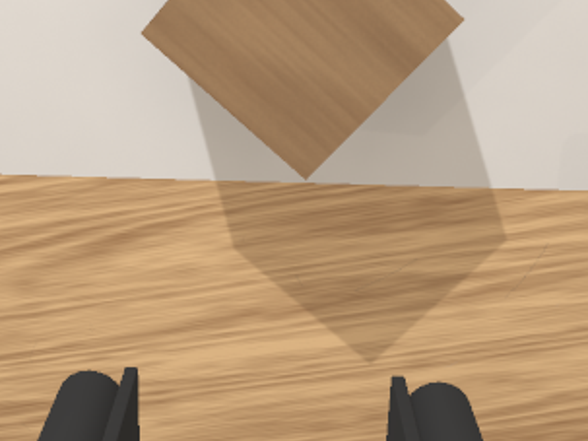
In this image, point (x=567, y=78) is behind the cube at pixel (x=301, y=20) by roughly six centimetres.
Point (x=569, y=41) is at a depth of twenty-eight centimetres.
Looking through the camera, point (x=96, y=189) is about twenty-nine centimetres away.
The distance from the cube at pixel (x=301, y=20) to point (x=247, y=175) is eight centimetres.
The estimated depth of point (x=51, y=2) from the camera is twenty-seven centimetres.
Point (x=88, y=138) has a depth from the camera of twenty-nine centimetres.
